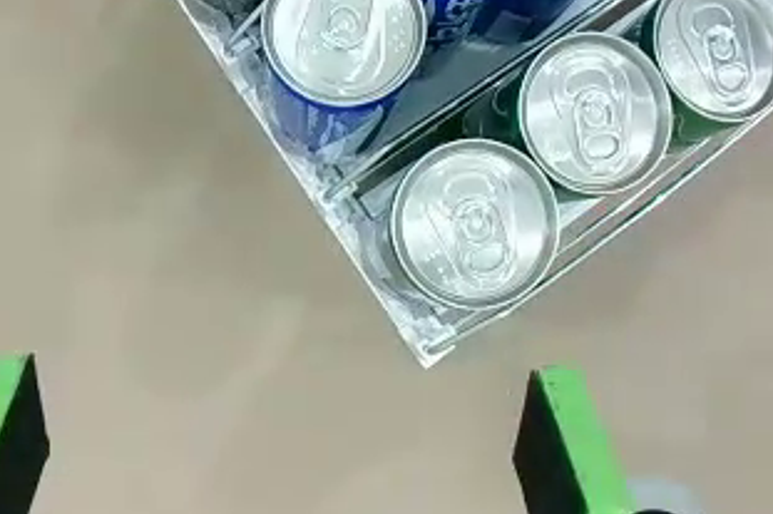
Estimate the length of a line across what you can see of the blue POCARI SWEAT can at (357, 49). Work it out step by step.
Physical size ≈ 4.9 cm
Endpoints: (266, 57), (422, 44)
Apparent size = √((422 - 266)² + (57 - 44)²) = 157 px
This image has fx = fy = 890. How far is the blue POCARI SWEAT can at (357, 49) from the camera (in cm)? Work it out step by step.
Distance = focal length · physical size / apparent size = 890 · 4.9 / 157 = 27.8 cm
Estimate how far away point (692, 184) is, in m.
0.399
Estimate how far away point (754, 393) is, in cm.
37.9
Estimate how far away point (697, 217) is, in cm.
39.6
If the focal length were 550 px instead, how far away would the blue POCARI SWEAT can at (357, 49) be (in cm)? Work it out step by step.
Distance = focal length · physical size / apparent size = 550 · 4.9 / 157 = 17.2 cm
